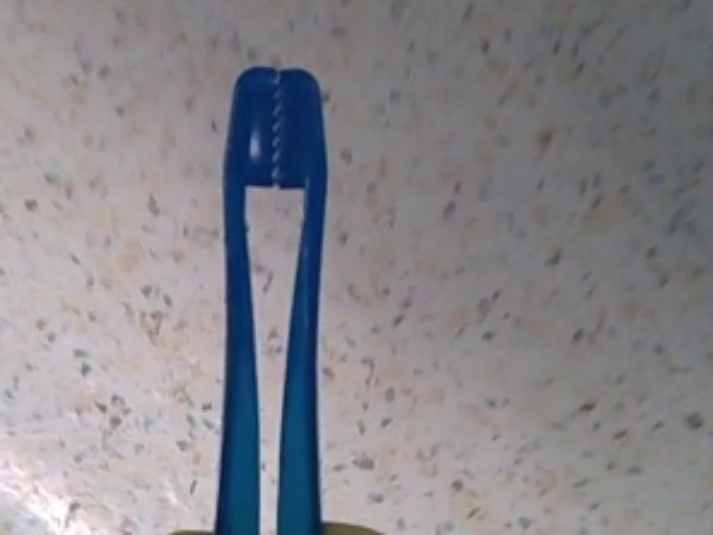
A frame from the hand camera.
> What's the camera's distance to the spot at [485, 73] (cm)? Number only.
20
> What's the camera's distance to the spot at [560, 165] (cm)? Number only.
20
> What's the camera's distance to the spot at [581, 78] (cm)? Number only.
20
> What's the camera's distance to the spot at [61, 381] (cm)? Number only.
20
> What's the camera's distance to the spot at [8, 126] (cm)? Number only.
19
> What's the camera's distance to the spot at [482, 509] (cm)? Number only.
21
